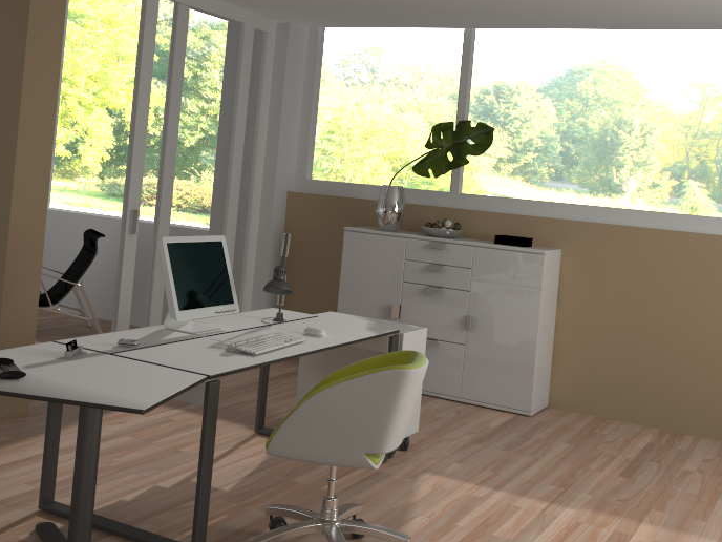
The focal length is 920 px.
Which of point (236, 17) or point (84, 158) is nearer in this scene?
point (236, 17)

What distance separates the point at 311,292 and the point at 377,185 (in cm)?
100

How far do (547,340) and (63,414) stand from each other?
3.10 m

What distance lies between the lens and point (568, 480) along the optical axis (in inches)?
193

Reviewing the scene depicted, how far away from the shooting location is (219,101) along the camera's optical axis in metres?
6.65

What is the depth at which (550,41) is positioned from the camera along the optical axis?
6440mm

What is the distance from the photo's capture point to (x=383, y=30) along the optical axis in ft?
23.2

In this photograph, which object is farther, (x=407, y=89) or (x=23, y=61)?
(x=407, y=89)

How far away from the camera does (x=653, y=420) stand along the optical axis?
20.2ft

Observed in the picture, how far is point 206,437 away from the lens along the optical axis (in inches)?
139

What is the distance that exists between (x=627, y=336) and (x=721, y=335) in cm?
60

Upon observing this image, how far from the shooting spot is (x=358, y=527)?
12.0 feet

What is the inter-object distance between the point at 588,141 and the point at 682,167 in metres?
0.66

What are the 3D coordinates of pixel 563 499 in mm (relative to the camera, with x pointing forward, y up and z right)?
(4614, -1101, 984)

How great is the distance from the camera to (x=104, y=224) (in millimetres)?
8359

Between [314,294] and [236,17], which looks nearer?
[236,17]

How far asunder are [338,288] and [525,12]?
103 inches

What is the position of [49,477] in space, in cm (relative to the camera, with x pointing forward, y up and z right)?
(395, -84, -128)

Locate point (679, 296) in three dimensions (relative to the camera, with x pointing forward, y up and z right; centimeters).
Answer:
(603, -17, 208)

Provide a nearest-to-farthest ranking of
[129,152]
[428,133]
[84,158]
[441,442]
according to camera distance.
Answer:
[441,442]
[129,152]
[428,133]
[84,158]

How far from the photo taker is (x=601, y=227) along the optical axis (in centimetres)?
624

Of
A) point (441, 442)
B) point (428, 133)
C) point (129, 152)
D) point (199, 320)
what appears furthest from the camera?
point (428, 133)

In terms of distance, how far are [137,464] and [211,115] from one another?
2840mm
